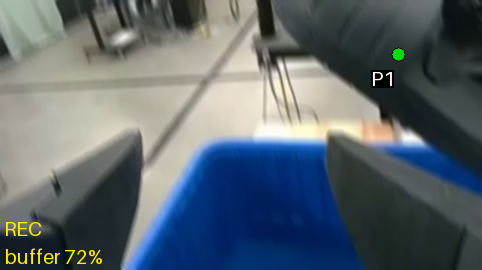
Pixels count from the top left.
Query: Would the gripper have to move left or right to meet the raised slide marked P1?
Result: right
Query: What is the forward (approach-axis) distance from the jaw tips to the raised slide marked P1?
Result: 14.2 centimeters
